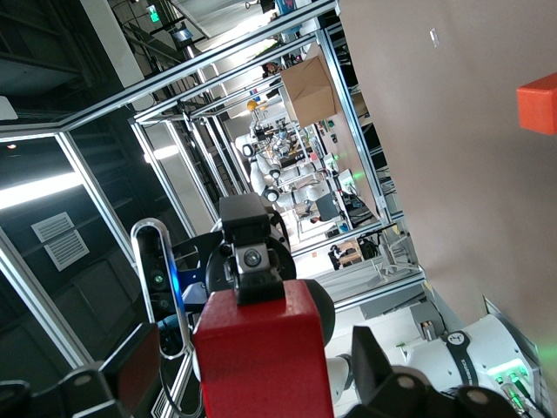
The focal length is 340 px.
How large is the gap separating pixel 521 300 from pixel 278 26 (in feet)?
3.855

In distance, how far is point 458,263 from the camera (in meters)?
0.976

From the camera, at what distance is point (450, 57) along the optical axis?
592 mm

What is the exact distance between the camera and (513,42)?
17.09 inches

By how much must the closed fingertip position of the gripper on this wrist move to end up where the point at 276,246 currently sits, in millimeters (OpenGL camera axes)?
(7, 32, -100)

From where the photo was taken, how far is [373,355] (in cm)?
12.1

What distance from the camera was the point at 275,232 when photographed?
0.917 ft

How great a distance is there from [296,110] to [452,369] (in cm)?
178.9

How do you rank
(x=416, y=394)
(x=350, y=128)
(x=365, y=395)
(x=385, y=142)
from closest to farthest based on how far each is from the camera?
1. (x=416, y=394)
2. (x=365, y=395)
3. (x=385, y=142)
4. (x=350, y=128)

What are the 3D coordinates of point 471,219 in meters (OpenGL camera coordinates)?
(0.440, -0.022, -0.772)

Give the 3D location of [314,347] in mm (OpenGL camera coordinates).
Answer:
(13, -54, -131)

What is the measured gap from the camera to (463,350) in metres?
0.788

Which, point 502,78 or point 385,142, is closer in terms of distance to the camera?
point 502,78

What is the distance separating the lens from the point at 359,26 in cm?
104.9

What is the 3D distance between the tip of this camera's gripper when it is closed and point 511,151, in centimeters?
54.0

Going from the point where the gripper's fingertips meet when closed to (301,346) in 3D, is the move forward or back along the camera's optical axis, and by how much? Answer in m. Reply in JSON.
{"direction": "back", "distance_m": 0.033}

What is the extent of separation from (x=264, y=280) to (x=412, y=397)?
7.5 cm

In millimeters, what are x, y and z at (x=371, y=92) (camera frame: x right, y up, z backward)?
(325, 423, -1207)

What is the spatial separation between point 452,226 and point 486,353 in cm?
31.8

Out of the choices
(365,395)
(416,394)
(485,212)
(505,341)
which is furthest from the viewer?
(505,341)

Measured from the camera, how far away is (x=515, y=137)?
0.500m

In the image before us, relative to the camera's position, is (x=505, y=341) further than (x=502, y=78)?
Yes

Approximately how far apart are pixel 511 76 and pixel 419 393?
0.512 metres

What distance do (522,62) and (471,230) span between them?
17.97 inches

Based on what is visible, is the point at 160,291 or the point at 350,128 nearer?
the point at 160,291

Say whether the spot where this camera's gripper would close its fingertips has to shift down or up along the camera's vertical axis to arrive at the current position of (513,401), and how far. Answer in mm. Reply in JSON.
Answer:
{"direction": "down", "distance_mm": 373}

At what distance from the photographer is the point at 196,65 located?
4.444 ft
